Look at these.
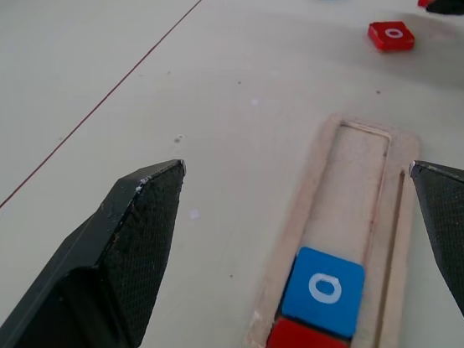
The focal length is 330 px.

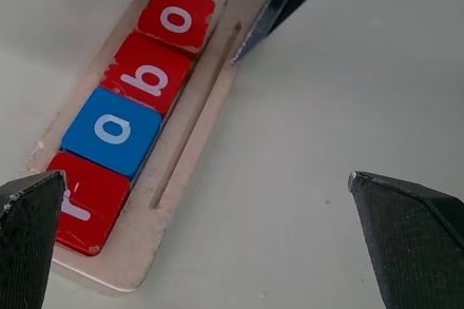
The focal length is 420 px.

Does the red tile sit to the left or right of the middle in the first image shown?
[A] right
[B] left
[A] right
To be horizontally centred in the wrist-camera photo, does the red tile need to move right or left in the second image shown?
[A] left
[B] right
[B] right
